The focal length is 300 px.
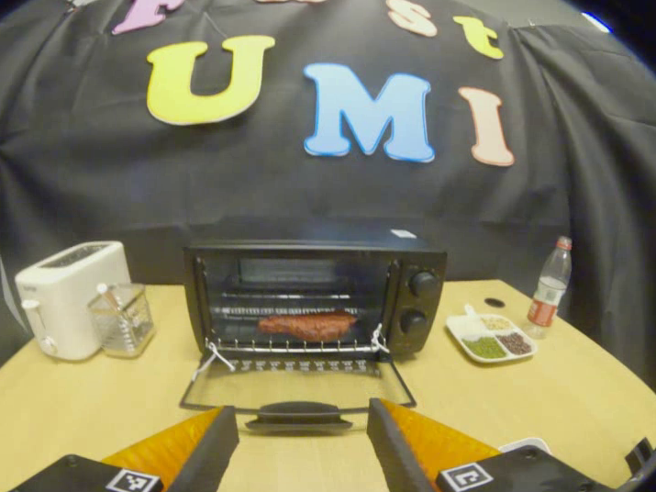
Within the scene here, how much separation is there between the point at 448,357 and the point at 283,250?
13.74 inches

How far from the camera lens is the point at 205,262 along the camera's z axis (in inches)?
14.35

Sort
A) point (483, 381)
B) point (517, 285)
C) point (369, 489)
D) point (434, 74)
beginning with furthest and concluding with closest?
point (517, 285) > point (434, 74) > point (483, 381) > point (369, 489)

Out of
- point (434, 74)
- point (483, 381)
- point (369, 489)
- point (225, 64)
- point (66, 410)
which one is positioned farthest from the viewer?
point (434, 74)

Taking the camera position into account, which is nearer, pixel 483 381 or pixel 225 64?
pixel 483 381

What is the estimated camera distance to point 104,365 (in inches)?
13.49

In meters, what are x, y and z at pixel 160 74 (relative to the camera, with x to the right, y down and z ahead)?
(-0.427, -0.552, 0.573)

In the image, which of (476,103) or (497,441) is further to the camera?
(476,103)

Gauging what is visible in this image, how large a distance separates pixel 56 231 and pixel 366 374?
89.2 cm

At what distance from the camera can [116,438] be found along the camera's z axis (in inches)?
8.16

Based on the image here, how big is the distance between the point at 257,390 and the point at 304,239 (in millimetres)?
252

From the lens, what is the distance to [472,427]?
0.915ft

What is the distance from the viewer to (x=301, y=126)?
694 millimetres

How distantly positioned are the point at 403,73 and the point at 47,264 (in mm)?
1023

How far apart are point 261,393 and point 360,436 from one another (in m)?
0.151

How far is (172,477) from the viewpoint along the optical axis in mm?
58

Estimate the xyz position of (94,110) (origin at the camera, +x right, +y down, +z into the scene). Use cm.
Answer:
(-61.4, -45.6, 53.4)

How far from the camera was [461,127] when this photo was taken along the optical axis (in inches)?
30.85

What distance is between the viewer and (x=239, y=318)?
18.38 inches

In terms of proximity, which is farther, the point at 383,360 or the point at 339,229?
the point at 339,229

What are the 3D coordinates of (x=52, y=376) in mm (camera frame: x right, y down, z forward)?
(-452, 235, 274)

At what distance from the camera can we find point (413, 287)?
1.292 feet

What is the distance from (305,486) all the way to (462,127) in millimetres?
1014
